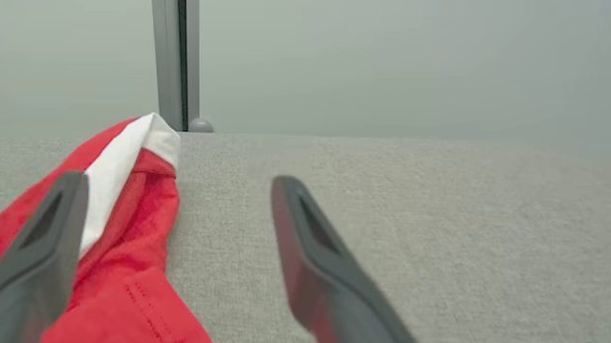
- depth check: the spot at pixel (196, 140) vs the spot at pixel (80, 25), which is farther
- The spot at pixel (80, 25) is further.
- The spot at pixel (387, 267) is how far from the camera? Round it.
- It's roughly 28 centimeters from the lens.
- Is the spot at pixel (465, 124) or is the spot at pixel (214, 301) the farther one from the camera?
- I think the spot at pixel (465, 124).
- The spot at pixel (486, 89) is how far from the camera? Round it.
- It's roughly 71 centimeters from the lens.
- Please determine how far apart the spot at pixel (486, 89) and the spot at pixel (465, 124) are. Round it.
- approx 6 centimeters
